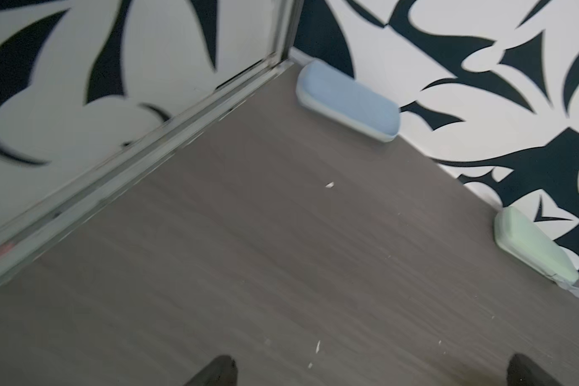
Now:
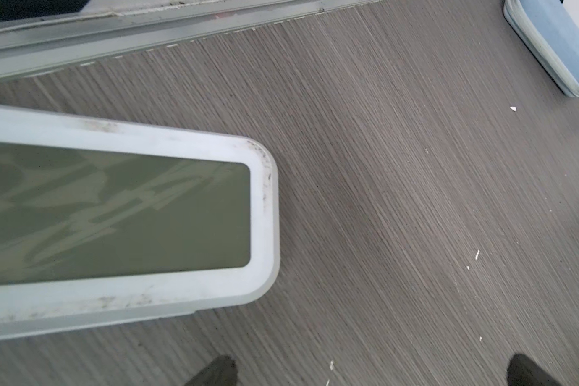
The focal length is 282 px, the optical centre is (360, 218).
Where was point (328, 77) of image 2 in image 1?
[115, 275]
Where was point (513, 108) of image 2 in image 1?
[330, 185]
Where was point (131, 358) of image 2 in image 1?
out of view
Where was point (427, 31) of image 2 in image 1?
[221, 165]
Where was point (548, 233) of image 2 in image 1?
[390, 279]
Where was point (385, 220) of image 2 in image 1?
hidden
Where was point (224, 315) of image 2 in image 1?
out of view
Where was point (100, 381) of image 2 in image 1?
out of view
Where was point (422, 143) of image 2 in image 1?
[236, 276]
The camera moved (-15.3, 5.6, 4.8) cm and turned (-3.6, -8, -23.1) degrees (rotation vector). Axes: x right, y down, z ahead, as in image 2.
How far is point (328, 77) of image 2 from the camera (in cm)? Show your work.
Match in image 1: (115, 275)
Lens distortion: small, but non-square pixels can throw off triangulation
Estimated depth ≈ 22.9 cm
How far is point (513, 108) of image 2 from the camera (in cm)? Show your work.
Match in image 1: (330, 185)
Lens distortion: small, but non-square pixels can throw off triangulation
Estimated depth ≈ 35.3 cm
